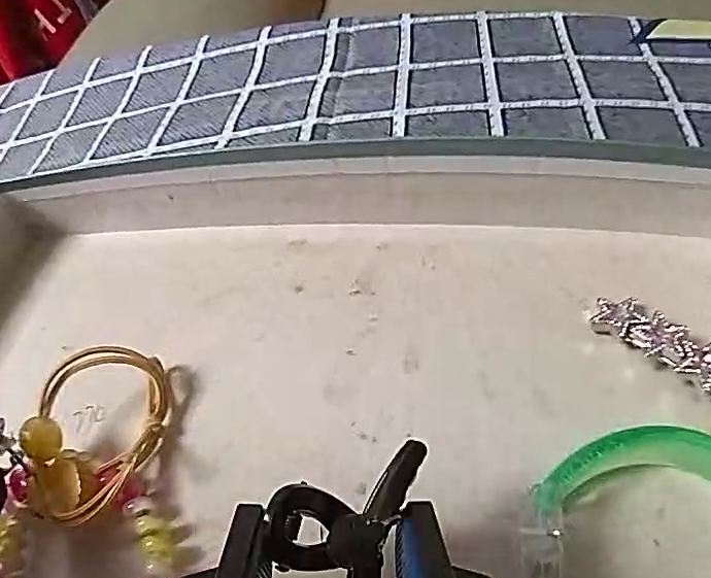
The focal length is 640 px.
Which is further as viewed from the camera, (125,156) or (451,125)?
(125,156)

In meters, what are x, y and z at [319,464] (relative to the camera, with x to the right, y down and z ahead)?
(-0.009, 0.046, 0.162)

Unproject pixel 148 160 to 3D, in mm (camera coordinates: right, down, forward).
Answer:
(-74, -48, 218)

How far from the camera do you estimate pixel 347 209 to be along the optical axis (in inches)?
8.41

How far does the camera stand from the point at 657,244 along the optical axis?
0.188m

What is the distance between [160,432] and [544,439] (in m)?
0.106

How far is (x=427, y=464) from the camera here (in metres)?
0.156

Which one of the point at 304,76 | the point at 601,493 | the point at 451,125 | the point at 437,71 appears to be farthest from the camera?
the point at 304,76

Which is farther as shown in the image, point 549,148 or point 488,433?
point 549,148

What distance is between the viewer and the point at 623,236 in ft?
0.631

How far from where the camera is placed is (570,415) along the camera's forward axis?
0.157 m

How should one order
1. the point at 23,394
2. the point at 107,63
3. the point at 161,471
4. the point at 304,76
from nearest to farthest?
the point at 161,471 < the point at 23,394 < the point at 304,76 < the point at 107,63

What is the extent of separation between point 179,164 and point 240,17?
0.390 metres

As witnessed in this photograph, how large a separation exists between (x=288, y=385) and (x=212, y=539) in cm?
4.9

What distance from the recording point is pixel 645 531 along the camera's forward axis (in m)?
0.133

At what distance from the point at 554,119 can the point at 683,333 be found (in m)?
0.115

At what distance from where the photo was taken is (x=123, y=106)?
1.092ft

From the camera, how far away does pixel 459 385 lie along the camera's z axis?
0.557 ft

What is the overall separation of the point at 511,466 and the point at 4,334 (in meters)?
0.193

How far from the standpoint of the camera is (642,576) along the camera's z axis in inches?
4.97

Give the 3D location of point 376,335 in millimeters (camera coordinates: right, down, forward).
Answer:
(6, 14, 186)

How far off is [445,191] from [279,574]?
12.4cm
